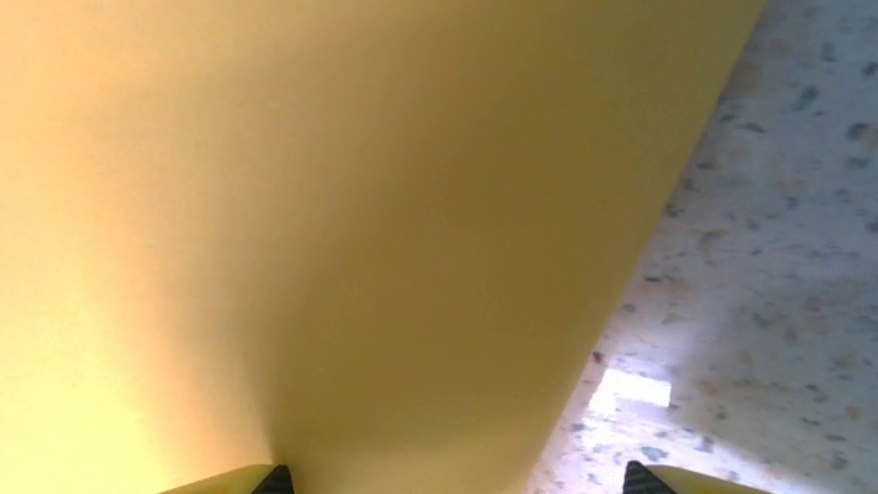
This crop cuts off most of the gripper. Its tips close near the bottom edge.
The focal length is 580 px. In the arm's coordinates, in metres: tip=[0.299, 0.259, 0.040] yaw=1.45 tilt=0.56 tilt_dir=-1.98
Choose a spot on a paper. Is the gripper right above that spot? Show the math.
Paper: at (345, 186)
Spot straight below the gripper: (521, 423)
Offset right in the image ≈ -0.023 m
Offset up in the image ≈ 0.047 m
Image right, in the arm's axes = (cos(yaw), sin(yaw)) = (cos(1.45), sin(1.45)) = (0.121, 0.993)
Image up, in the arm's axes = (-sin(yaw), cos(yaw)) = (-0.993, 0.121)
Move = offset right × image right + offset up × image up = -0.023 × (0.121, 0.993) + 0.047 × (-0.993, 0.121) = (-0.049, -0.017) m
Goal = tip + move = (0.299, 0.259) + (-0.049, -0.017) = (0.250, 0.242) m
Distance to move = √((-0.049)² + (-0.017)²) = 0.052 m
Lined up (within 0.02 m)? 0.052 ≥ 0.02, so no
